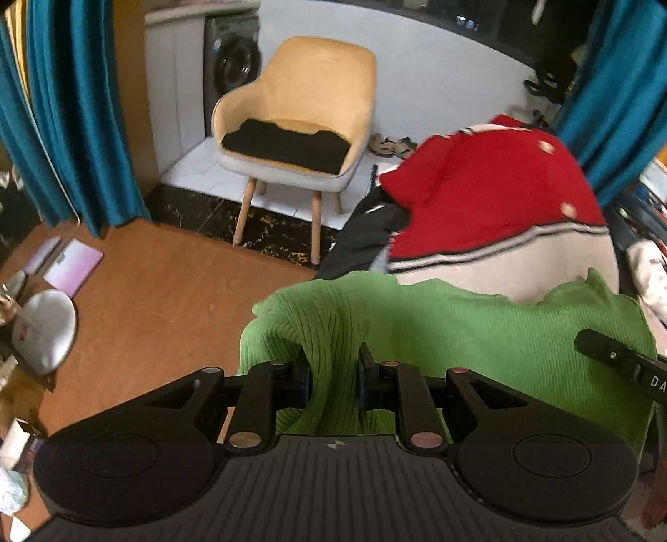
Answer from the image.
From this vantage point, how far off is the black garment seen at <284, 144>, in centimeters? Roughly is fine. 102
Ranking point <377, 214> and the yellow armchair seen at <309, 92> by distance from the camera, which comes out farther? yellow armchair seen at <309, 92>
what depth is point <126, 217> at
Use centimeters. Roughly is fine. 115
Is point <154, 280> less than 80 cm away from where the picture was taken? no
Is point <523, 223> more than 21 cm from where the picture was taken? yes
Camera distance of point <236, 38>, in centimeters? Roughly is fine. 149
